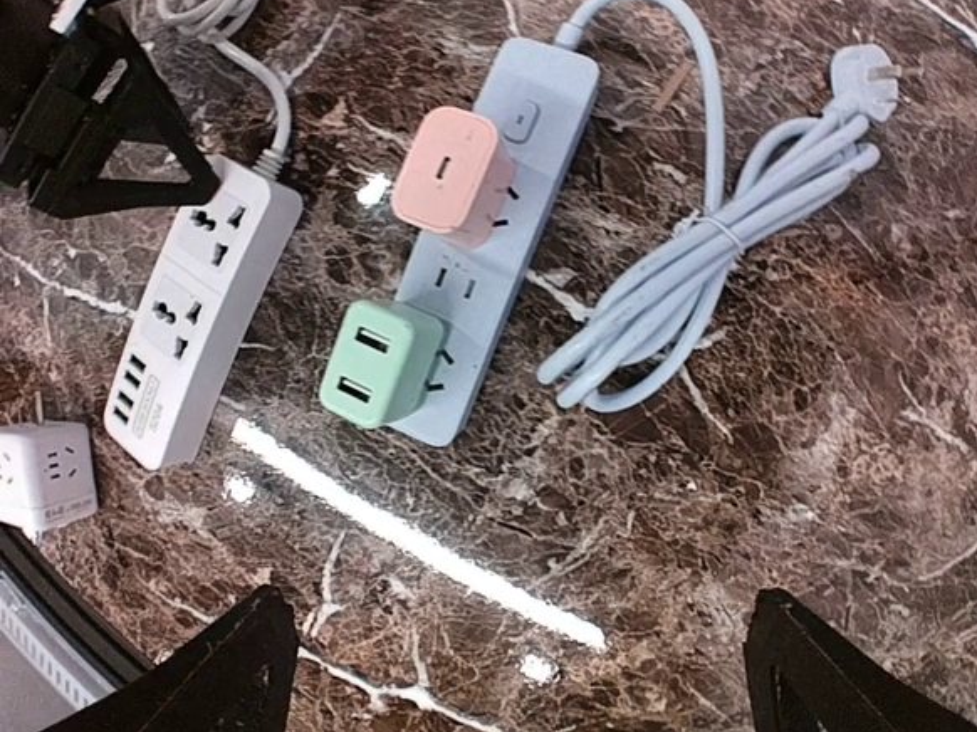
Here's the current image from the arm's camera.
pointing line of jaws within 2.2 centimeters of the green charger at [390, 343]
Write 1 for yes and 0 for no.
0

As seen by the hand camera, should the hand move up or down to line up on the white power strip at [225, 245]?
up

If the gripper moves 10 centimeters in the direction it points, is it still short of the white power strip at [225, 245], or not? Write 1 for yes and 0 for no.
1

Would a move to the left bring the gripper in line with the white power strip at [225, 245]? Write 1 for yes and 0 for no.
1

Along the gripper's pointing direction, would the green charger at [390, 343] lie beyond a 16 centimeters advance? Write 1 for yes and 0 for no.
0

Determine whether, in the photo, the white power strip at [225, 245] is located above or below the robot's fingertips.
above

